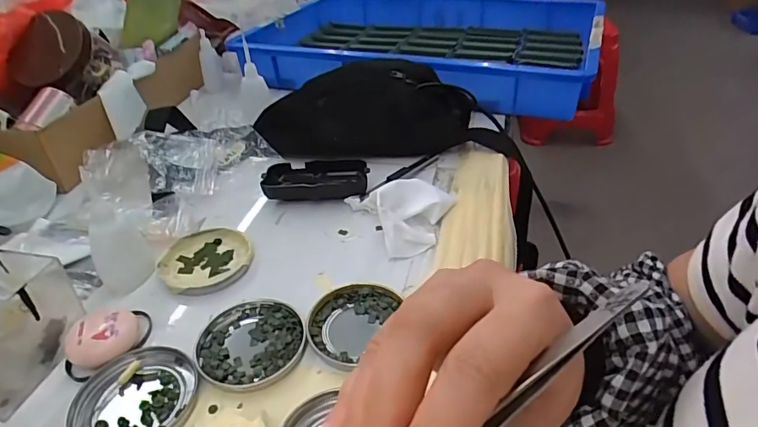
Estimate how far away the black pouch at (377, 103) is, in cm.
58.6
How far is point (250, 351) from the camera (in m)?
0.355
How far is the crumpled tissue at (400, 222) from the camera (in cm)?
46.8
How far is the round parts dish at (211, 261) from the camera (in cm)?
43.9
